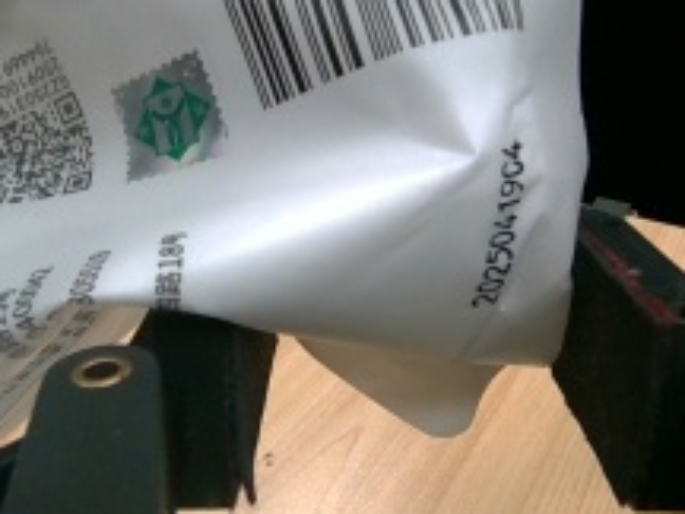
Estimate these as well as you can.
[request] What's the as-the-crow-flies distance from the white packet at (223, 125) to the surface at (87, 150)? (Unit: metres)
[reply] It's about 0.020 m.
[request] Find out if the white packet at (223, 125) is farther than 0.1 m from the camera
Write 1 for yes and 0 for no.
[reply] 0
[request] How far from the camera would you say the surface at (312, 407) is? (Unit: metres)
[reply] That's 0.281 m.
[request] Any idea how far the surface at (658, 341) is from the surface at (347, 49)? (Unit: metres)
[reply] Roughly 0.046 m.
[request] depth from camera for the surface at (87, 150)
(Unit: metres)
[reply] Somewhere near 0.090 m.
